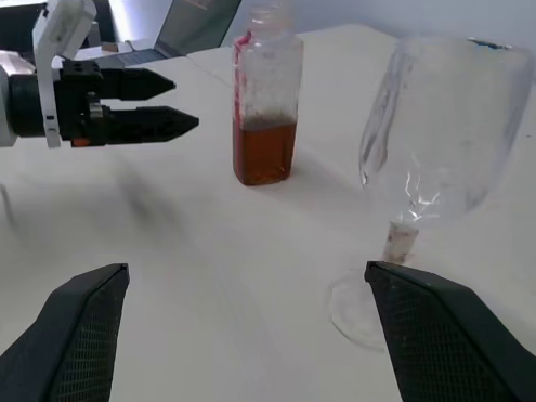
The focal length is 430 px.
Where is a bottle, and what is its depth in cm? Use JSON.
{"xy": [268, 54], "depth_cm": 34.0}
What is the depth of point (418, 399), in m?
0.080
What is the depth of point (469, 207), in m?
0.193
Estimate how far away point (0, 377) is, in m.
0.061
